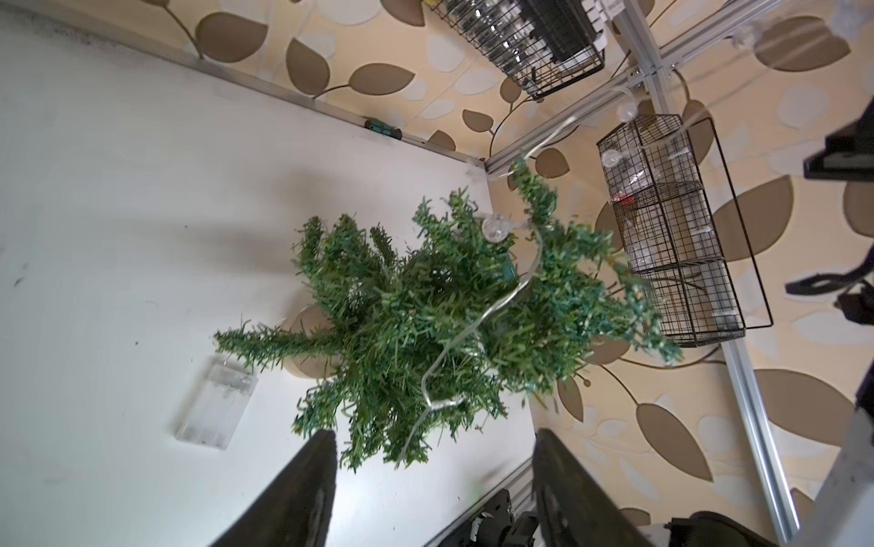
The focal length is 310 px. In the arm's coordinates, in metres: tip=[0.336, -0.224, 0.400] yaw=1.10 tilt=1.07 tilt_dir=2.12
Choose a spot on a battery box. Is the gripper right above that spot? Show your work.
Battery box: pixel (215, 405)
Spot straight below the gripper: (208, 413)
Error right in the picture ~ 0.005 m
Error up in the picture ~ 0.008 m
Picture right, in the arm's axes = (cos(yaw), sin(yaw)) = (cos(1.10), sin(1.10)) = (0.454, 0.891)
Picture up, in the arm's axes = (-sin(yaw), cos(yaw)) = (-0.891, 0.454)
Move = error right * picture right + error up * picture up = 0.005 * (0.454, 0.891) + 0.008 * (-0.891, 0.454) = (-0.005, 0.008) m
Goal = tip + move = (0.336, -0.224) + (-0.005, 0.008) = (0.331, -0.216) m
Length of the move = sqrt((-0.005)**2 + 0.008**2) = 0.009 m
Lined up (within 0.02 m)? 0.009 < 0.02, so yes
